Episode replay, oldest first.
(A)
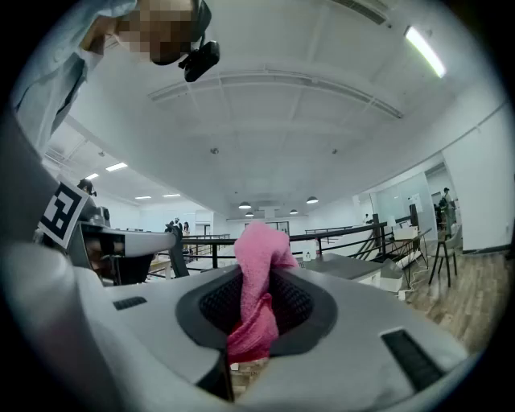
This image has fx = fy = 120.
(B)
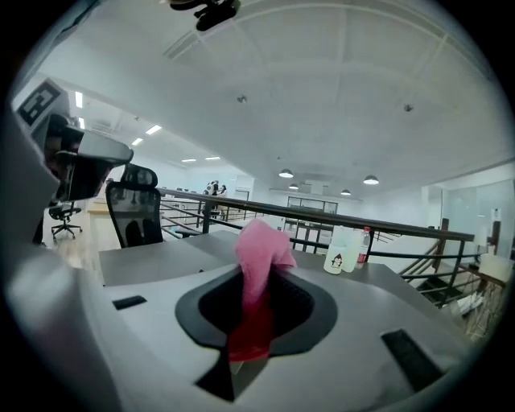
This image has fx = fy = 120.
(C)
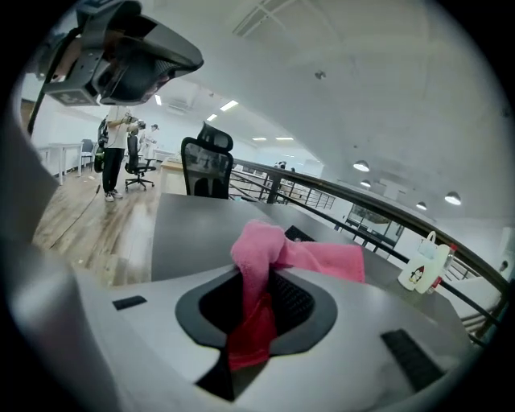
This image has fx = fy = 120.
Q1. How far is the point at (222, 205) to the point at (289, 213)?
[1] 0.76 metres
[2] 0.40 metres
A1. [2]

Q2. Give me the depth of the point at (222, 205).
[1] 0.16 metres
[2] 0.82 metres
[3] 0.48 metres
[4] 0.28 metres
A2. [3]

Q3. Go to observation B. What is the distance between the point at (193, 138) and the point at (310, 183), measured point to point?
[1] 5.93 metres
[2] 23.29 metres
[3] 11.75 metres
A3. [1]

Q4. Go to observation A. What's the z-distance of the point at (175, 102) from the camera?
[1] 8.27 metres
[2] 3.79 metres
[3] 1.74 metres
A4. [3]

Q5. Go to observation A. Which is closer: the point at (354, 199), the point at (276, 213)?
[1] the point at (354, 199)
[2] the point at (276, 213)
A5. [1]

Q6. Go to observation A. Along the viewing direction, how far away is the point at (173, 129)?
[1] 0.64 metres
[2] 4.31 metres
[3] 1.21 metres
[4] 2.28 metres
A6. [4]

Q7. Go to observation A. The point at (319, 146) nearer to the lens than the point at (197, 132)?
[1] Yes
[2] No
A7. [2]

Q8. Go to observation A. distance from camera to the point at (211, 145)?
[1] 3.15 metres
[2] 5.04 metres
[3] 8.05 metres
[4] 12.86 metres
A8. [1]

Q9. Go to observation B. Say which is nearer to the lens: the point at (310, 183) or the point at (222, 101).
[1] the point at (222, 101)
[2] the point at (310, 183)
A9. [1]

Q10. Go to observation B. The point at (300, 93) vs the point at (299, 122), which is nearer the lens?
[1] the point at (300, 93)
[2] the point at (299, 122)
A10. [1]

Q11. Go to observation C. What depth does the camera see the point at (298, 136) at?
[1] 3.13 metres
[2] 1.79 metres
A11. [1]

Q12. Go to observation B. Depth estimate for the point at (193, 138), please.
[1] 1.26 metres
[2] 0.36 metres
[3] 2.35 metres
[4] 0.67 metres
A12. [3]

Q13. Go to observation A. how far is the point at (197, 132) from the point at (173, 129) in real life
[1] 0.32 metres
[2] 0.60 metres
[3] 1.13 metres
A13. [2]

